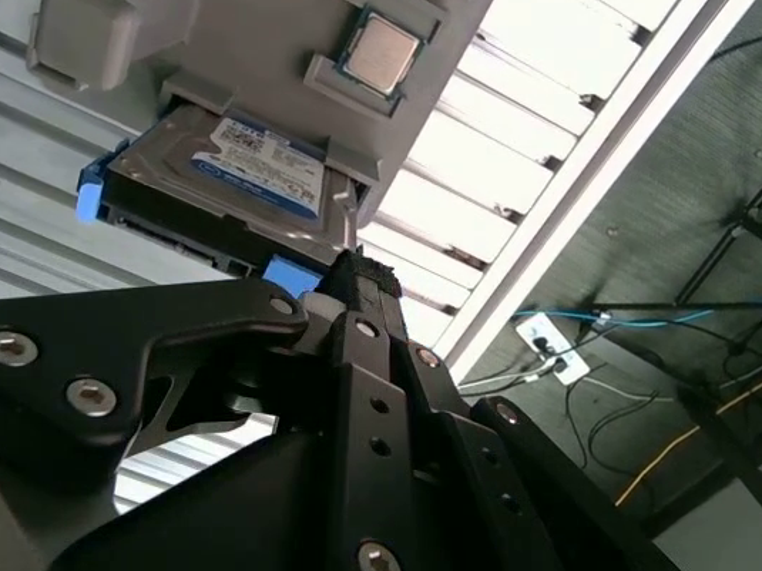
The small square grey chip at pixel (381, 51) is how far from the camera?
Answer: Approx. 30.3 cm
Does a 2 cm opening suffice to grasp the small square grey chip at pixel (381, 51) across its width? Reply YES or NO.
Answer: NO
